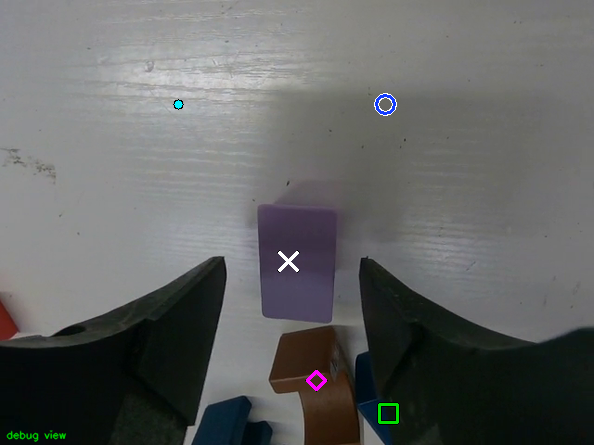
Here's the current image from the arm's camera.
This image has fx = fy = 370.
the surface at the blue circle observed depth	5 inches
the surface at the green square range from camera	4 inches
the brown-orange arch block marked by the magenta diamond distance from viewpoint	6 inches
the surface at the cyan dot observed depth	6 inches
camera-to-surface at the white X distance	6 inches
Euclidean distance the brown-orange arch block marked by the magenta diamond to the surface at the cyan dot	5 inches
